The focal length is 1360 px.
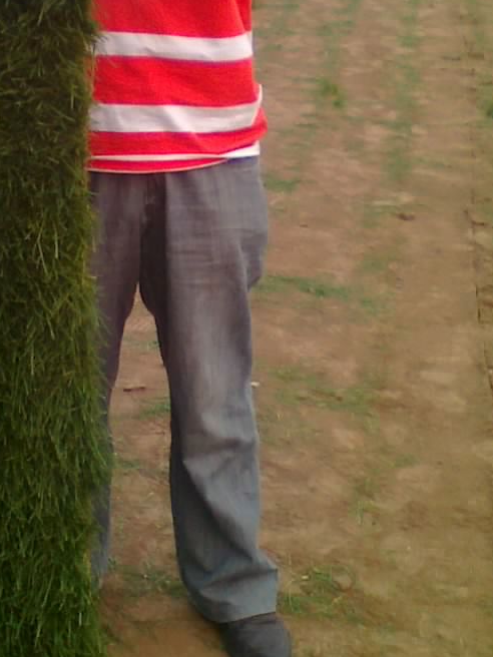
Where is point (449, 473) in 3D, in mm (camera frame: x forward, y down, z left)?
(3875, 396, -556)

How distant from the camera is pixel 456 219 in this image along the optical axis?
6.12 metres

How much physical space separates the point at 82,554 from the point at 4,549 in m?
0.14

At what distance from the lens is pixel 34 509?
2435mm

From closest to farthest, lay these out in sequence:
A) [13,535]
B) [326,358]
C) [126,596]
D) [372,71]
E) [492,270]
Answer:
1. [13,535]
2. [126,596]
3. [326,358]
4. [492,270]
5. [372,71]

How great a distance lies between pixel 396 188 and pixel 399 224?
21.4 inches

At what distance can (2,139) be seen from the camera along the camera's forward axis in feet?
7.25

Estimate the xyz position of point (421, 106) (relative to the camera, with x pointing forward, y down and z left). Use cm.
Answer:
(806, -131, -102)

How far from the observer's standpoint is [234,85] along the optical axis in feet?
8.33

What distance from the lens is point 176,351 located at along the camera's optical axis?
8.93ft

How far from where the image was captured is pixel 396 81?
8.67 meters

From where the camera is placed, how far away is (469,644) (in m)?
3.13

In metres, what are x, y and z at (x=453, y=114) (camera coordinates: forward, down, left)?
(7.94, -1.24, -1.19)

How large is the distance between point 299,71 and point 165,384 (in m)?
4.84

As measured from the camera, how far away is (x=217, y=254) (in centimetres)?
264

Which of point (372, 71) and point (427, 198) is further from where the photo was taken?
point (372, 71)

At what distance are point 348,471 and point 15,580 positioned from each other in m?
1.53

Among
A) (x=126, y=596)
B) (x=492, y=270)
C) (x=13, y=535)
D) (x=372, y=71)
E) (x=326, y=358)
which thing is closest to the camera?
(x=13, y=535)

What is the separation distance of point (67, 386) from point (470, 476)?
70.2 inches

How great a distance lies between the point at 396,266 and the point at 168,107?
309 cm

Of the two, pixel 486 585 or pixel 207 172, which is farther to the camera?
pixel 486 585

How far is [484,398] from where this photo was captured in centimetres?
438

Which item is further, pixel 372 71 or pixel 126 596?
pixel 372 71
